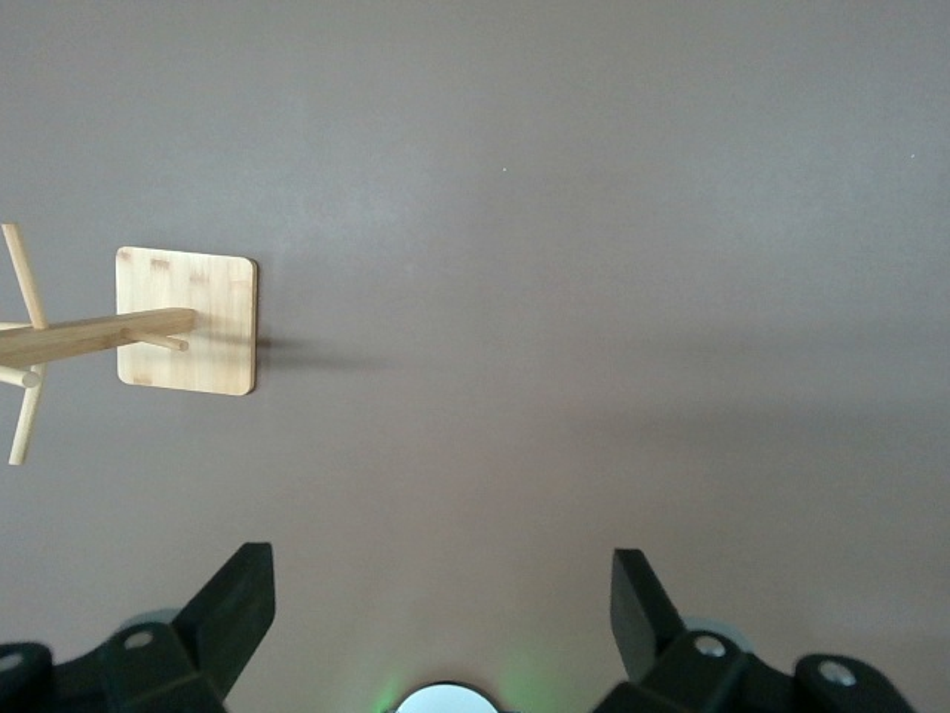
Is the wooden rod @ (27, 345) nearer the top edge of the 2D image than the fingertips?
Yes.
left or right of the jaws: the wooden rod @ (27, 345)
Going by the photo, left.
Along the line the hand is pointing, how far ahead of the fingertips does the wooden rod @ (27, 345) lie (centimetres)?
Around 26.0 centimetres forward.
